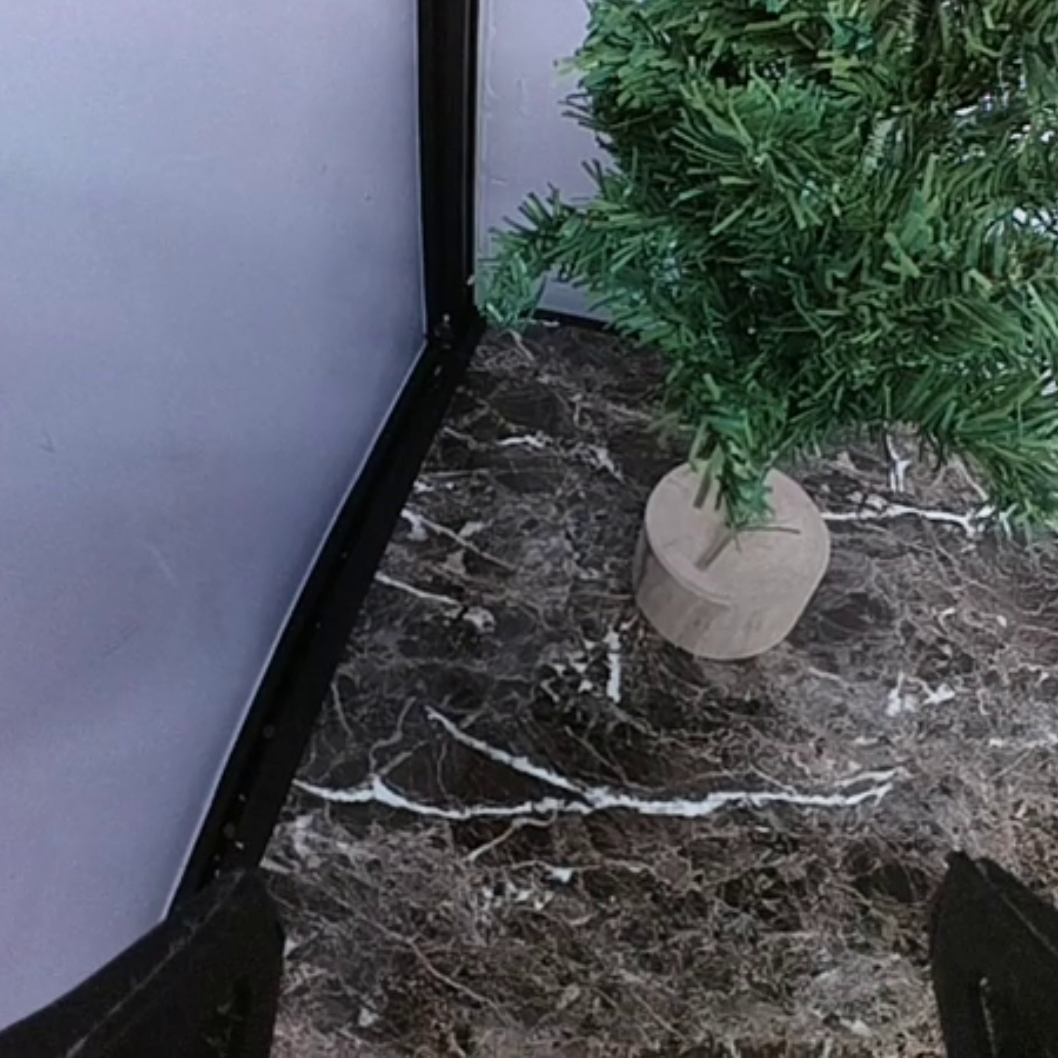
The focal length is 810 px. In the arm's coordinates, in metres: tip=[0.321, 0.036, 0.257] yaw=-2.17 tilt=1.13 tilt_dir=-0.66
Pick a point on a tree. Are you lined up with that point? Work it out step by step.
Tree: pixel (878, 139)
Going straight down, the gripper lands at: (530, 1025)
Offset right in the image ≈ 0.072 m
Offset up in the image ≈ 0.178 m
Image right, in the arm's axes = (cos(yaw), sin(yaw)) = (cos(-2.17), sin(-2.17)) = (-0.564, -0.826)
Image up, in the arm's axes = (-sin(yaw), cos(yaw)) = (0.826, -0.564)
Move = offset right · image right + offset up · image up = 0.072 · (-0.564, -0.826) + 0.178 · (0.826, -0.564) = (0.106, -0.160) m
New position = tip + move = (0.321, 0.036) + (0.106, -0.160) = (0.427, -0.124) m
Length of the move = √(0.106² + (-0.160)²) = 0.192 m
Lined up (within 0.02 m)? 0.192 ≥ 0.02, so no
